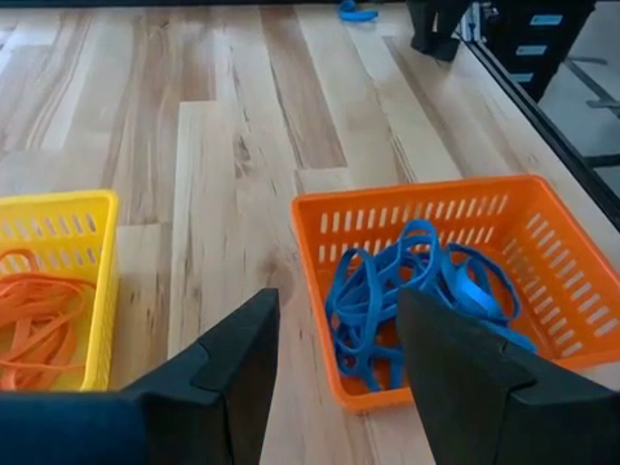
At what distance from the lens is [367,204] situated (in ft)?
0.770

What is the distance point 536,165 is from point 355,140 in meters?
0.149

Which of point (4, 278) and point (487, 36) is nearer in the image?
point (4, 278)

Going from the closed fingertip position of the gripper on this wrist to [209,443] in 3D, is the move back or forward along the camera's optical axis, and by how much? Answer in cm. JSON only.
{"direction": "back", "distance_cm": 5.9}

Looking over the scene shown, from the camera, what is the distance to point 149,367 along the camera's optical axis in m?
0.219

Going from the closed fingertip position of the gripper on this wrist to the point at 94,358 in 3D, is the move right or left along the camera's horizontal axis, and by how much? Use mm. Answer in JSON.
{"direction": "left", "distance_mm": 94}

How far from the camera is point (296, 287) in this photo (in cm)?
25.6

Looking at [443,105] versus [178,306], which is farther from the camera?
[443,105]

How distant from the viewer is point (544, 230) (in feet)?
0.792

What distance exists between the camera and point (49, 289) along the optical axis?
221mm

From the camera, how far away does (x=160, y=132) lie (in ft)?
1.132

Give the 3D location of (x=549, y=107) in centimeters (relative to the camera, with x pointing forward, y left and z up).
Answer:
(189.9, -108.6, 56.5)

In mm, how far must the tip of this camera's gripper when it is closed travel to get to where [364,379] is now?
110

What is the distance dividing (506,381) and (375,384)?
15.2cm

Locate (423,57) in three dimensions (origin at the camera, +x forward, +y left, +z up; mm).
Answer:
(451, -121, 188)

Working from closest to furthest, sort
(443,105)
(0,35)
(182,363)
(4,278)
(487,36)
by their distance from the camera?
(182,363) < (4,278) < (443,105) < (0,35) < (487,36)

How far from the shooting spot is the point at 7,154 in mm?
316

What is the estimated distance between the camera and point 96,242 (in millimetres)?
236

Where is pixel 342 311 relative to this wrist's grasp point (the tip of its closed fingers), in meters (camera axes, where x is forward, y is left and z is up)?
(0.100, -0.008, -0.020)

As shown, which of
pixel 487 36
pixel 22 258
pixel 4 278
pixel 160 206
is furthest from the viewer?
pixel 487 36

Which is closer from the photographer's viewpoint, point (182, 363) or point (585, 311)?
point (182, 363)

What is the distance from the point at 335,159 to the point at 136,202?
153 mm

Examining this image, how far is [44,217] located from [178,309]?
0.086 metres

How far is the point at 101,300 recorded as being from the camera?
0.178m

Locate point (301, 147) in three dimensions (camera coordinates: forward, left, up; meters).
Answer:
(0.342, 0.007, 0.069)

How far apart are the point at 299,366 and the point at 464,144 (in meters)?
0.242

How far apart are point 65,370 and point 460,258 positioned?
237mm
